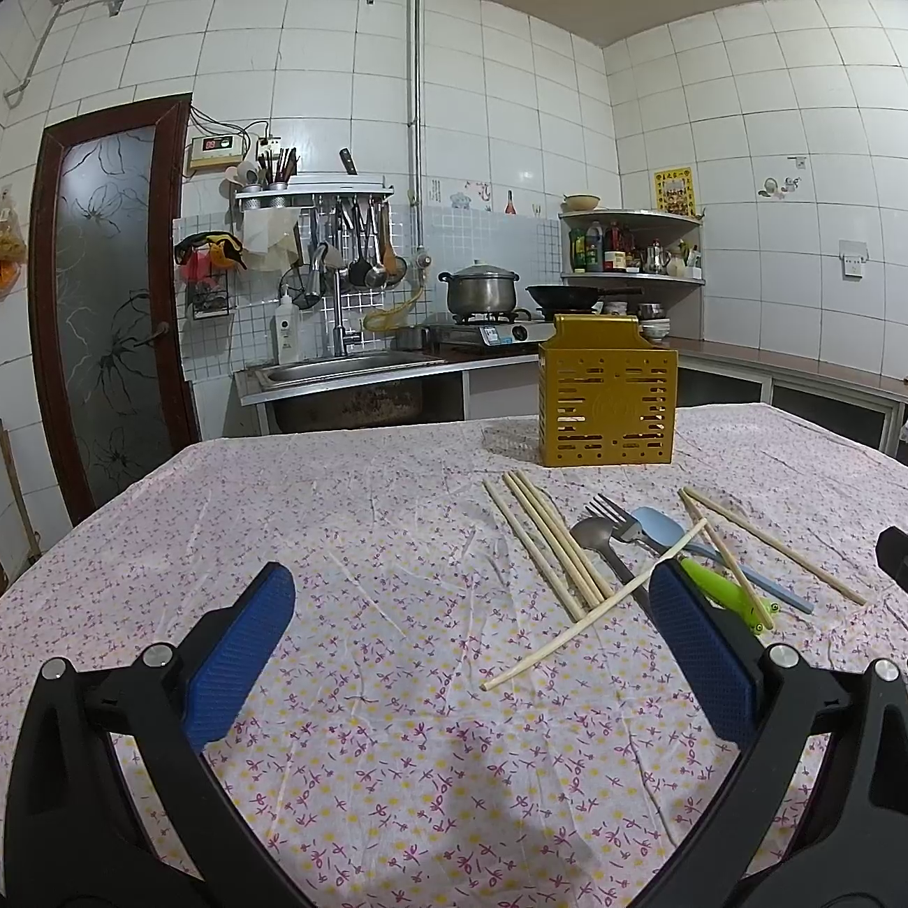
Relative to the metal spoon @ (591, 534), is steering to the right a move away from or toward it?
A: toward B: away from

A: toward

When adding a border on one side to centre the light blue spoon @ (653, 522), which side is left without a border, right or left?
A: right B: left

B: left

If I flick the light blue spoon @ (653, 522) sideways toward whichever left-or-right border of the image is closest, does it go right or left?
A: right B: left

A: right

